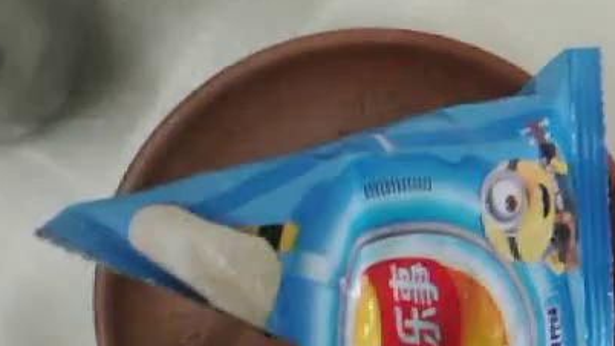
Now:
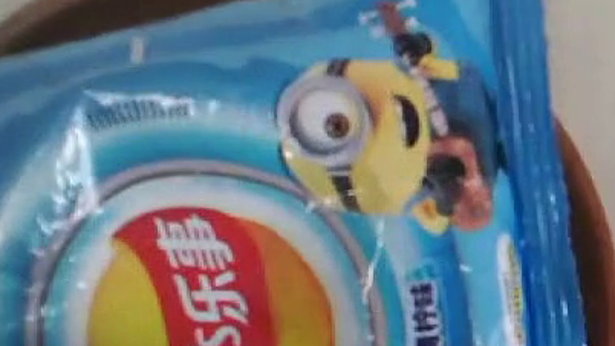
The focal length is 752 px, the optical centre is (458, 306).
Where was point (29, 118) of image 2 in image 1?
[326, 181]
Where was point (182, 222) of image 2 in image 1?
[409, 268]
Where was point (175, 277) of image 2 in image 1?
[395, 308]
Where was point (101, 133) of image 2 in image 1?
[371, 201]
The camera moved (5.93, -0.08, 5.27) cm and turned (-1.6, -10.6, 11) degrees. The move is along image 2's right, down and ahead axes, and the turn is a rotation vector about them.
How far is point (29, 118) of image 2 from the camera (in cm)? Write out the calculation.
Same point in image 1: (326, 181)
Lens distortion: small
With the camera's turn undone = (326, 181) rotated by (1.6, 10.6, -11) degrees = (442, 176)
Disparity in x = 442 - 29 = 413 px
Pixels from centre = 442 - 458 = -16 px
Depth = (focal length × move right - pixels from centre × move ahead) / disparity = (752 × 5.93 - (-16) × 5.27) / 413 = (4459.36 - (-84.32)) / 413 = 4543.68 / 413 = 11.0 cm
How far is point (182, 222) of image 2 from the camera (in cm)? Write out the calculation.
Same point in image 1: (409, 268)
Lens distortion: small
With the camera's turn undone = (409, 268) rotated by (1.6, 10.6, -11) degrees = (539, 243)
Disparity in x = 539 - 182 = 357 px
Pixels from centre = 539 - 458 = 81 px
Depth = (focal length × move right - pixels from centre × move ahead) / disparity = (752 × 5.93 - 81 × 5.27) / 357 = (4459.36 - 426.87) / 357 = 4032.49 / 357 = 11.3 cm
